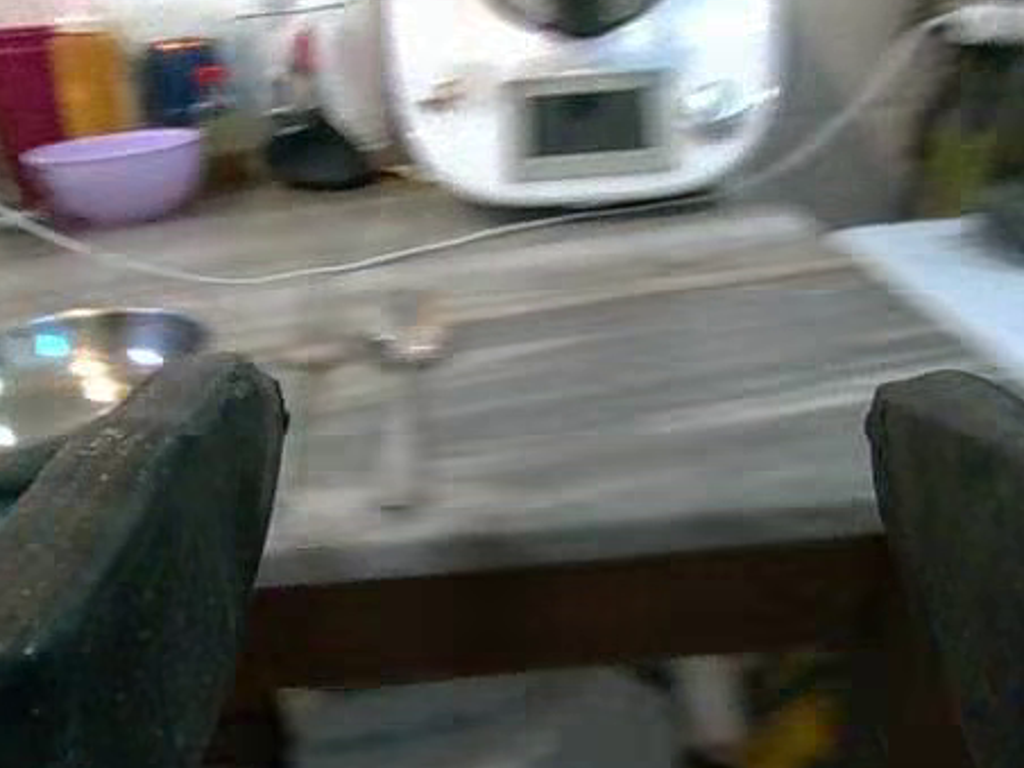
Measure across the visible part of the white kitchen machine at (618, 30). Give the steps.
Physical size: about 31.4 cm
Edge pixels: (386, 30), (782, 30)
Apparent size = 782 - 386 = 396 px
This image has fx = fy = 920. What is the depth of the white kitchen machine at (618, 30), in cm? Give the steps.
Distance = focal length * physical size / apparent size = 920 * 31.4 / 396 = 72.9 cm
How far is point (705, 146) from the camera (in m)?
0.68
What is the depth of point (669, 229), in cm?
66.3
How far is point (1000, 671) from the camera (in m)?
0.08
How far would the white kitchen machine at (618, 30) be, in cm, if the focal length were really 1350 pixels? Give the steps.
Distance = focal length * physical size / apparent size = 1350 * 31.4 / 396 = 107.0 cm
